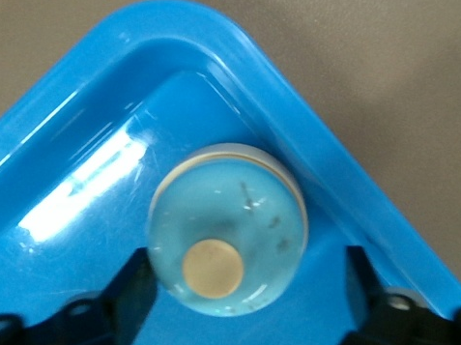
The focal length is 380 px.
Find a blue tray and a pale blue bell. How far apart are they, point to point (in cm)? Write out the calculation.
Blue tray: pixel (281, 120), depth ~ 12.4 cm
Pale blue bell: pixel (226, 238), depth ~ 12.1 cm
Gap in the image plane ~ 4.2 cm
Depth gap = 12.4 - 12.1 = 0.3 cm
Total distance = sqrt(gap in the image plane**2 + depth gap**2) = sqrt(4.2**2 + 0.3**2) = 4.2 cm
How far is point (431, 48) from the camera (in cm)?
15.2
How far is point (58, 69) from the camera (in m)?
0.120
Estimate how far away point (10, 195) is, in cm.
14.8
